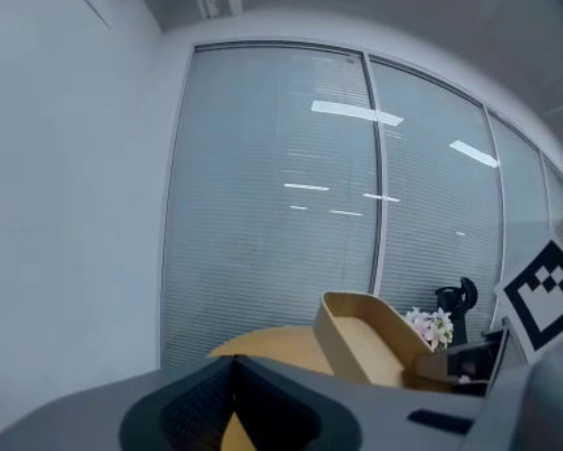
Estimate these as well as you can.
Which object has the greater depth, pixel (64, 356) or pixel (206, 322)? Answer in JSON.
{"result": "pixel (206, 322)"}

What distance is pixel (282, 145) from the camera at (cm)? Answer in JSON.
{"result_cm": 94.3}

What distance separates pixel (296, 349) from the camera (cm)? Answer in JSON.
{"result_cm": 56.9}

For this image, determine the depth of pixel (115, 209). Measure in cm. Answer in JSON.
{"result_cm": 65.8}

